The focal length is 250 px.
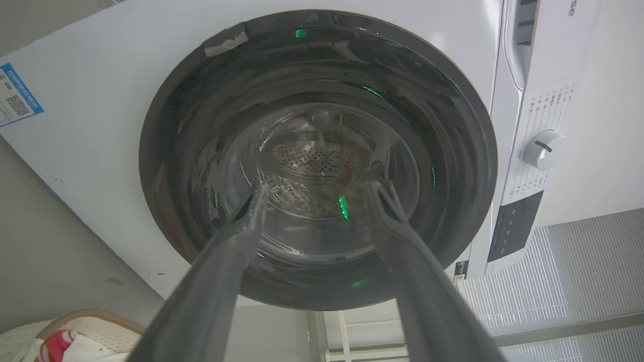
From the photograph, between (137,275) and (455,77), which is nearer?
(455,77)

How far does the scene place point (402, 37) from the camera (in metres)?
0.244

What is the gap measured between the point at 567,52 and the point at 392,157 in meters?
0.246

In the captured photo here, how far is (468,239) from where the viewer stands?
1.224 ft

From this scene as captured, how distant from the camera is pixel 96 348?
0.399 meters

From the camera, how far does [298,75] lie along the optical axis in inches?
10.90

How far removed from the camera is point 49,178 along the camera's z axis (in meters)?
0.399

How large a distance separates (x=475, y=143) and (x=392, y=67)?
0.142m

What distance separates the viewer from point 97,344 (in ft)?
1.311

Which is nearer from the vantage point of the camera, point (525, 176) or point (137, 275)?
point (525, 176)

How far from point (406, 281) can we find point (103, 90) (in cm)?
41.6

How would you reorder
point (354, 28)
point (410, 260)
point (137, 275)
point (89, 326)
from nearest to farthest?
point (410, 260)
point (354, 28)
point (89, 326)
point (137, 275)

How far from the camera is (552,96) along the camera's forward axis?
31.4cm

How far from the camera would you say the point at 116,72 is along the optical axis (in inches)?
11.68

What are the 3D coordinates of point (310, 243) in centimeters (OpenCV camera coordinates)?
(-2.2, 13.7, 47.9)

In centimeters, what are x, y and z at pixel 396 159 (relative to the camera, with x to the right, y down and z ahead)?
(11.0, -1.9, 36.2)

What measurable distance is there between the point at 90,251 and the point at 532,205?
85.8cm

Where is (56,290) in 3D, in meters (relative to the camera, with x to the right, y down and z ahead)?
(-0.472, 0.210, 0.406)

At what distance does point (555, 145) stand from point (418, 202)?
8.05 inches

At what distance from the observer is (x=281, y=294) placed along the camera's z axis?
457mm

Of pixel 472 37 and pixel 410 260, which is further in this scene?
pixel 472 37

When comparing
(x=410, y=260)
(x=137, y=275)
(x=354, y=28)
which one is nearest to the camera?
(x=410, y=260)

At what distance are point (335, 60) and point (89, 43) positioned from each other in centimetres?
29.6
